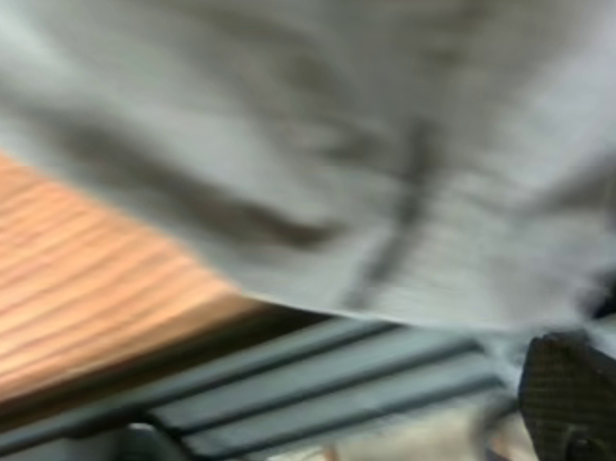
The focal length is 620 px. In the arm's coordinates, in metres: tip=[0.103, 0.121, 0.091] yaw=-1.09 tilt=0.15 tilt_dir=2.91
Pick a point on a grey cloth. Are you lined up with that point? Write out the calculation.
Grey cloth: at (324, 21)
Spot straight below the gripper: (271, 81)
Gap right in the picture ≈ 0.013 m
Gap up in the picture ≈ 0.019 m
Picture right, in the arm's axes = (cos(yaw), sin(yaw)) = (cos(-1.09), sin(-1.09)) = (0.462, -0.887)
Picture up, in the arm's axes = (-sin(yaw), cos(yaw)) = (0.887, 0.462)
Move = gap right × picture right + gap up × picture up = 0.013 × (0.462, -0.887) + 0.019 × (0.887, 0.462) = (0.023, -0.003) m
New position = tip + move = (0.103, 0.121) + (0.023, -0.003) = (0.126, 0.118) m
Length of the move = √(0.023² + (-0.003)²) = 0.023 m
Lined up (within 0.02 m)? 0.023 ≥ 0.02, so no
